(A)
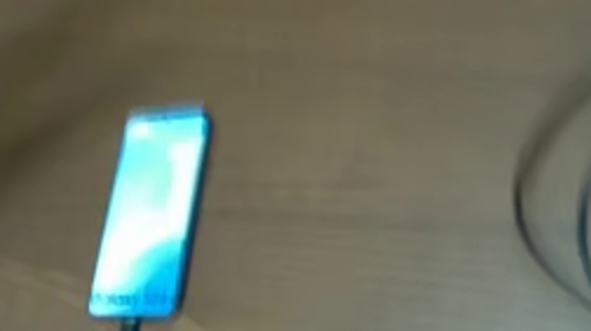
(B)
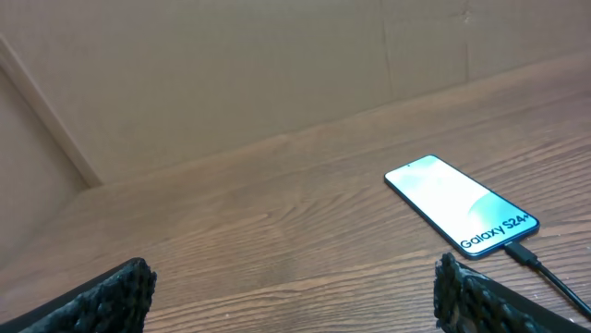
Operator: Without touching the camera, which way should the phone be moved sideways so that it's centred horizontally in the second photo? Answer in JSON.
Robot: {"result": "left"}
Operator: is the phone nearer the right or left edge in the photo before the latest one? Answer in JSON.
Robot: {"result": "left"}
